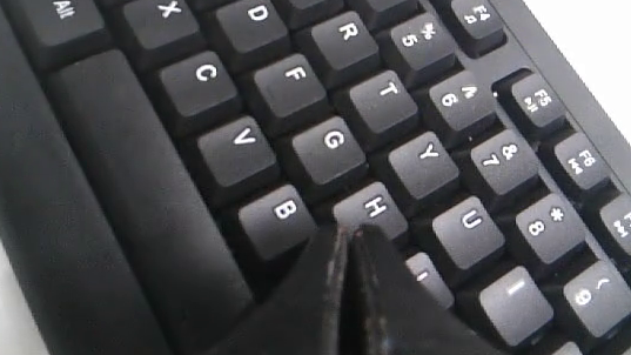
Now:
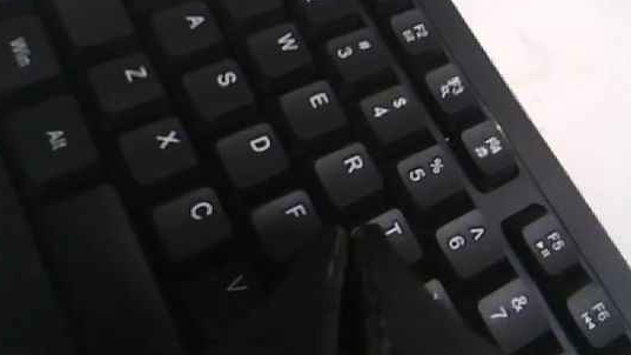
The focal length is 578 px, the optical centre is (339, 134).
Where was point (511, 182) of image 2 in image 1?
[500, 49]
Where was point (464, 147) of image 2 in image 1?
[454, 15]
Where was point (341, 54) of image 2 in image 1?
out of view
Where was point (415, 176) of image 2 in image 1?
[408, 42]
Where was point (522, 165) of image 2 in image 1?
[510, 34]
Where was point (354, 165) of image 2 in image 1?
[349, 31]
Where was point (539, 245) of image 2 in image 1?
[527, 101]
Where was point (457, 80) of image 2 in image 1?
out of view
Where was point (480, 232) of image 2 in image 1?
[471, 90]
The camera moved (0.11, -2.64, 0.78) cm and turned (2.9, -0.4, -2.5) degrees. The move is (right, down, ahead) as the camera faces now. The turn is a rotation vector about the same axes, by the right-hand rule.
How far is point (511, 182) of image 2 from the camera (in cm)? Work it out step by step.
Match in image 1: (500, 49)
Lens distortion: small
Corrected for the turn = (500, 49) rotated by (-2.9, 0.4, 2.5) degrees = (506, 86)
Disparity in y = 86 - 182 = -96 px
Pixels from centre = 86 - 134 = -48 px
Depth = (focal length * move down - pixels from centre * move ahead) / disparity = (578 * (-2.64) - (-48) * 0.78) / (-96) = (-1525.92 - (-37.44)) / (-96) = -1488.48 / (-96) = 15.5 cm
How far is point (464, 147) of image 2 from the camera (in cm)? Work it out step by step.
Match in image 1: (454, 15)
Lens distortion: small
Corrected for the turn = (454, 15) rotated by (-2.9, 0.4, 2.5) degrees = (462, 50)
Disparity in y = 50 - 147 = -97 px
Pixels from centre = 50 - 134 = -84 px
Depth = (focal length * move down - pixels from centre * move ahead) / disparity = (578 * (-2.64) - (-84) * 0.78) / (-97) = (-1525.92 - (-65.52)) / (-97) = -1460.4 / (-97) = 15.1 cm
